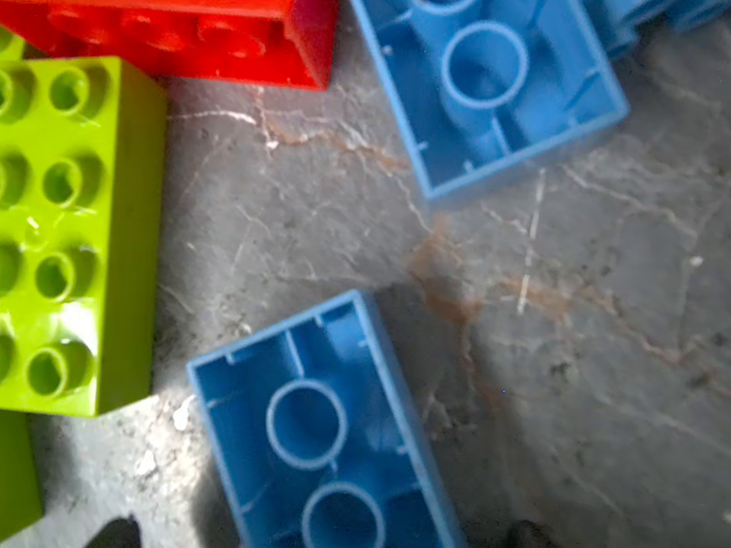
**Would you say point 611,457 sits under 6 centimetres away from the camera?**
No.

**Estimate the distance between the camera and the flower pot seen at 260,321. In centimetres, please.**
Can't see any flower pot.

**For my depth test, please say which of point 270,198 and the upside-down blue brick seen at 337,488 is the farther object.**
Point 270,198.

**is point 467,357 closer than 5.6 centimetres to the camera**
No.

